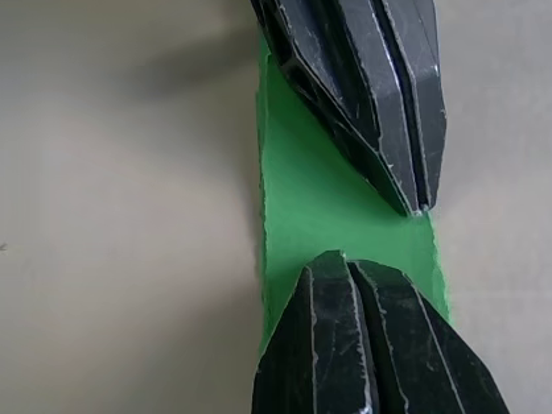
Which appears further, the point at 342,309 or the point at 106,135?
the point at 106,135

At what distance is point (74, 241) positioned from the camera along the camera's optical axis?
0.11 meters

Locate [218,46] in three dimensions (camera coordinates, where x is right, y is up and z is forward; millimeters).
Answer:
(-14, 40, 129)

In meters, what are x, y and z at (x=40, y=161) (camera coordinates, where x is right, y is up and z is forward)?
(-0.054, 0.010, 0.123)

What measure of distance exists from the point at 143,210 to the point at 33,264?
0.083 ft

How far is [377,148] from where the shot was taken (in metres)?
0.10

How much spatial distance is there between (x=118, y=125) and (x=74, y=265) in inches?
1.35

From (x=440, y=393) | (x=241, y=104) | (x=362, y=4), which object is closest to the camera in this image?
(x=440, y=393)

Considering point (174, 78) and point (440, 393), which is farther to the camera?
point (174, 78)

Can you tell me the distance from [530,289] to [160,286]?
2.97 inches

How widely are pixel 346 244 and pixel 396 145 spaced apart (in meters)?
0.02

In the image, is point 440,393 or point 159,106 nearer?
point 440,393

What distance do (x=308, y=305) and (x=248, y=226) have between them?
4.4 cm

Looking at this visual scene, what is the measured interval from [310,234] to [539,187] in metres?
0.05

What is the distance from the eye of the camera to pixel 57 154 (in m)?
0.12

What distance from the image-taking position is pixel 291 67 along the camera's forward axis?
0.10m

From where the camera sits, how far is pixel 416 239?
0.11 metres

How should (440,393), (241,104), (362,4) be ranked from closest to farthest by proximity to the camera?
1. (440,393)
2. (362,4)
3. (241,104)

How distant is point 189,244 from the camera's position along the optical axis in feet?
0.37

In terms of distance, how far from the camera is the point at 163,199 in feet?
0.38

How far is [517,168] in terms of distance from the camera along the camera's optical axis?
0.368ft

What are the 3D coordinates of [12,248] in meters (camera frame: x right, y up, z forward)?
(-0.057, -0.009, 0.115)

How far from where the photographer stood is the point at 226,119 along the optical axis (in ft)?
0.40
